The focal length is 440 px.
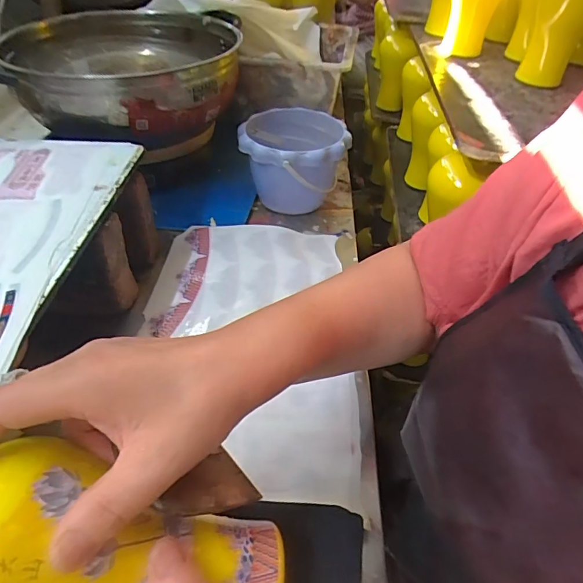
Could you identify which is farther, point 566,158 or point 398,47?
point 398,47

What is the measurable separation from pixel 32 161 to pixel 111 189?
116mm

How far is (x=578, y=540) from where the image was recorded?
178 millimetres

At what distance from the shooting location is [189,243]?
615 mm

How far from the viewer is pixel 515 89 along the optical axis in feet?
2.251

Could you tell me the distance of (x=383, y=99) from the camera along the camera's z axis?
123.7cm

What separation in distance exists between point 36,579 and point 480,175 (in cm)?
59.6

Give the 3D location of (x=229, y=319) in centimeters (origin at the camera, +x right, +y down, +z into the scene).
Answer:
(-7.3, 3.3, 52.0)

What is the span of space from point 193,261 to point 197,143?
206 millimetres

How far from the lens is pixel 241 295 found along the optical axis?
53.6cm

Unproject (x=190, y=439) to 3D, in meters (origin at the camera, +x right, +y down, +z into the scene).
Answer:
(-0.047, 0.070, 0.205)

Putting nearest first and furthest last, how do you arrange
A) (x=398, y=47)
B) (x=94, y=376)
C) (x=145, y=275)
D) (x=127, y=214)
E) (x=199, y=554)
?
1. (x=94, y=376)
2. (x=199, y=554)
3. (x=127, y=214)
4. (x=145, y=275)
5. (x=398, y=47)

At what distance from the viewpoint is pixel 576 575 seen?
6.91 inches

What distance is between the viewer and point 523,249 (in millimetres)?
249

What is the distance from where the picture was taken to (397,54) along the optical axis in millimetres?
1161

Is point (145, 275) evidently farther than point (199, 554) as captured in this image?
Yes

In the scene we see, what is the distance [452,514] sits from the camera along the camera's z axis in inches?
9.37

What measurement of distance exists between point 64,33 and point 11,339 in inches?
25.33

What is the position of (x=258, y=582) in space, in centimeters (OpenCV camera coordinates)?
(-1.7, 15.0, 22.5)

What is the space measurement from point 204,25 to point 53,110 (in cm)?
33.5

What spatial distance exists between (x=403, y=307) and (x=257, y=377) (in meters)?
0.157

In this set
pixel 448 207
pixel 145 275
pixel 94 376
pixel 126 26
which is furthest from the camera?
pixel 126 26
